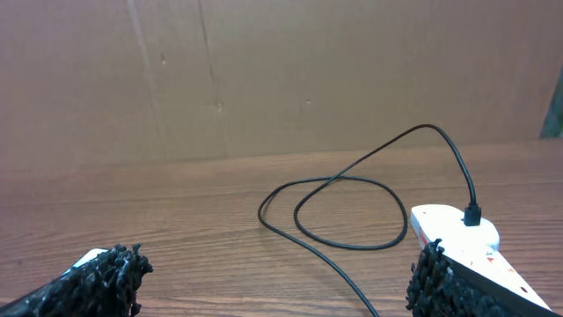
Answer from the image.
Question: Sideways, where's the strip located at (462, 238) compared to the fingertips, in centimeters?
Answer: 17.6 right

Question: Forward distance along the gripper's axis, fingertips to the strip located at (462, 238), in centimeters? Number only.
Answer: 14.6

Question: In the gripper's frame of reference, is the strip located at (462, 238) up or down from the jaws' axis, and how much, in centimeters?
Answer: 11.4 down

